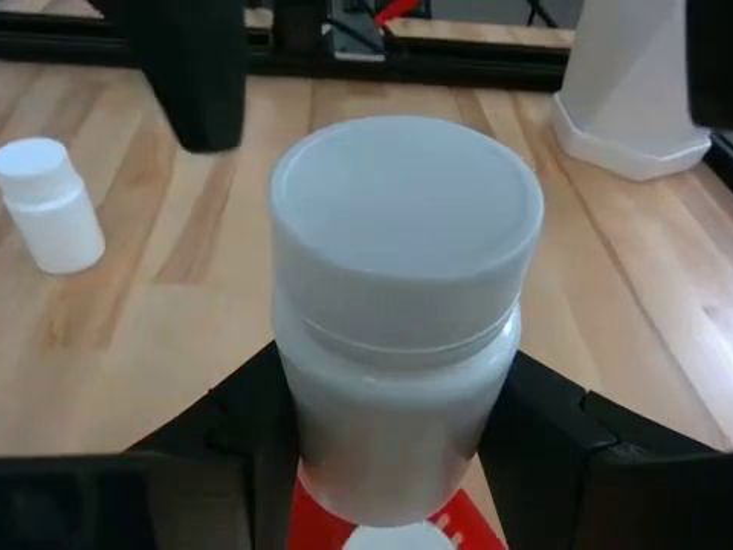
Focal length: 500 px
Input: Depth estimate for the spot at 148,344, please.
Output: about 25.9 centimetres
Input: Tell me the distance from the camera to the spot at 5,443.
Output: about 21.4 centimetres
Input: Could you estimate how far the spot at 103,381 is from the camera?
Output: about 24.1 centimetres
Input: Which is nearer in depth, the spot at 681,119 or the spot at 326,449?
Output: the spot at 326,449
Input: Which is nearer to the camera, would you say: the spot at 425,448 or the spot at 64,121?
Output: the spot at 425,448
